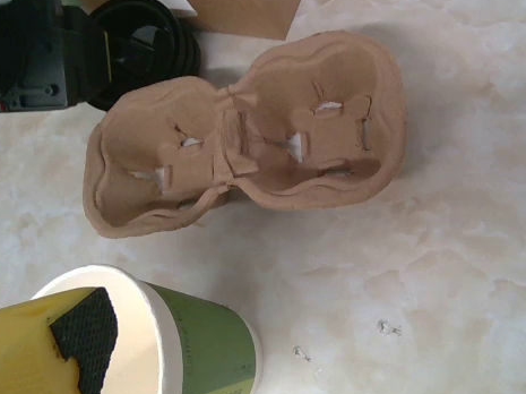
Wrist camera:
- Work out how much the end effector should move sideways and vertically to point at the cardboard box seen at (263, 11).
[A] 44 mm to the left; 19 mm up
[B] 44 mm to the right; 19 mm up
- [A] 44 mm to the left; 19 mm up
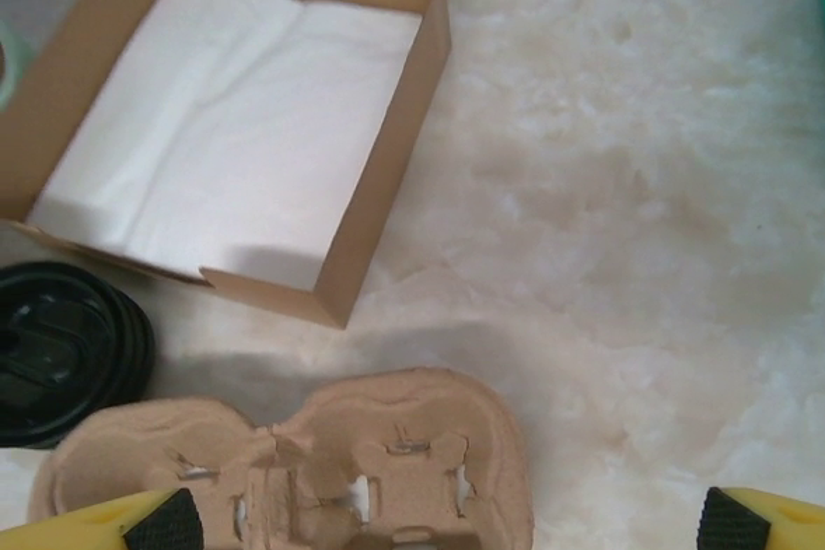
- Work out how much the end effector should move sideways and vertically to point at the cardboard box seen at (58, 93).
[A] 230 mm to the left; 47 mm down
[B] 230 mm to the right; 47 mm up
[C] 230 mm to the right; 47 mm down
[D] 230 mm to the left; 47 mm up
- [D] 230 mm to the left; 47 mm up
